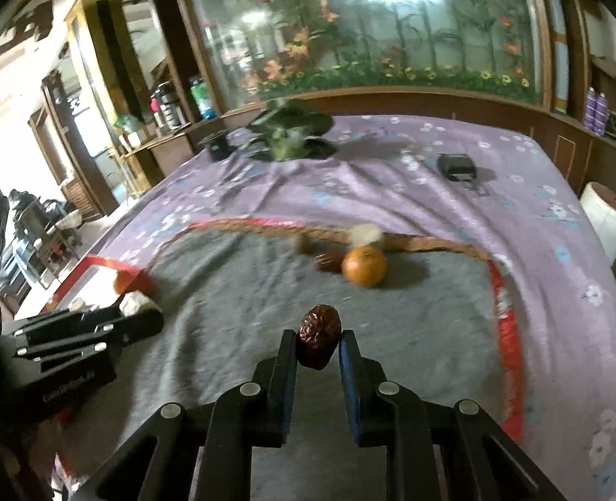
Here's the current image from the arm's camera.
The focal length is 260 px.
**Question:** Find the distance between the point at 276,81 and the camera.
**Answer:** 47.3 in

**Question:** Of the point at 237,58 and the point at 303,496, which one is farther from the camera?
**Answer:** The point at 237,58

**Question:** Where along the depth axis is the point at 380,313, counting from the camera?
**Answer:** 7.4 in

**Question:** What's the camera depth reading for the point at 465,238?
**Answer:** 8.9 in

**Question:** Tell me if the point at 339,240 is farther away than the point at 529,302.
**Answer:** Yes

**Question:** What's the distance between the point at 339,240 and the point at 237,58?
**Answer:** 58.9 in

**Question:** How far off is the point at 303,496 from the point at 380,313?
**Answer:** 5.6 in

